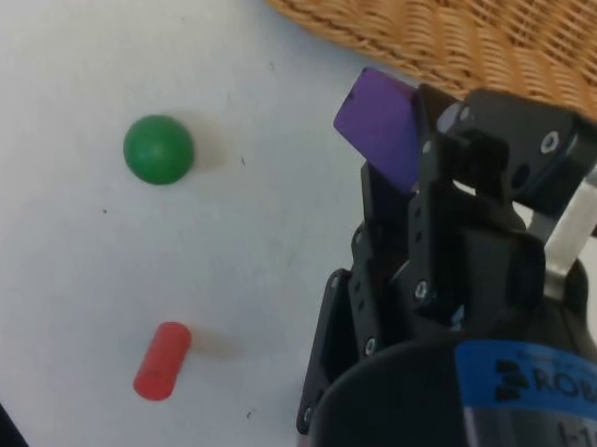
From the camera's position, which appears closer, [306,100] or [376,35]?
[376,35]

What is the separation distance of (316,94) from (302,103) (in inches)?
0.44

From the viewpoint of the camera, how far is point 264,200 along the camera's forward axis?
0.463 metres

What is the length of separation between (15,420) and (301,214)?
1.161 feet

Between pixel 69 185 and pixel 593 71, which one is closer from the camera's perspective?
pixel 593 71

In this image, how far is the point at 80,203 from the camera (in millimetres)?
481

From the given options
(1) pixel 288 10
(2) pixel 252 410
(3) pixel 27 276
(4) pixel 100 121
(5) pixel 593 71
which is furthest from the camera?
(2) pixel 252 410

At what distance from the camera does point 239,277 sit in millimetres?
501

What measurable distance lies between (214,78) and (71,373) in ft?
0.996

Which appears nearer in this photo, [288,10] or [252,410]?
[288,10]

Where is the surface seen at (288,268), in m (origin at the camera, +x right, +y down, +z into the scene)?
(-0.008, 0.033, 0.491)

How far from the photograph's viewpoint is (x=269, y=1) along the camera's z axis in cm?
32.8

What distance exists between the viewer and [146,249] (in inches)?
19.54

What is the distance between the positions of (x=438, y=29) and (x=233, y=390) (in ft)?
1.144

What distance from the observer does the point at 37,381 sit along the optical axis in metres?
0.584

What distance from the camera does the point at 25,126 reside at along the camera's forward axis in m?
0.453

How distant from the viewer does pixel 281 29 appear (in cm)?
39.9

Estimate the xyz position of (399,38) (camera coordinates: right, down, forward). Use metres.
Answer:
(0.051, -0.094, 0.342)

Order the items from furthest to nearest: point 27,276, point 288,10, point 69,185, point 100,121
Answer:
point 27,276, point 69,185, point 100,121, point 288,10

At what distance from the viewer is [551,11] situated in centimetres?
36.6

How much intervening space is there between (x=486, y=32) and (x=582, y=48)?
2.17 inches

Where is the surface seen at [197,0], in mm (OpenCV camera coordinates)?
(-59, -130, 397)

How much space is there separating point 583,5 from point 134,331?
0.396 meters
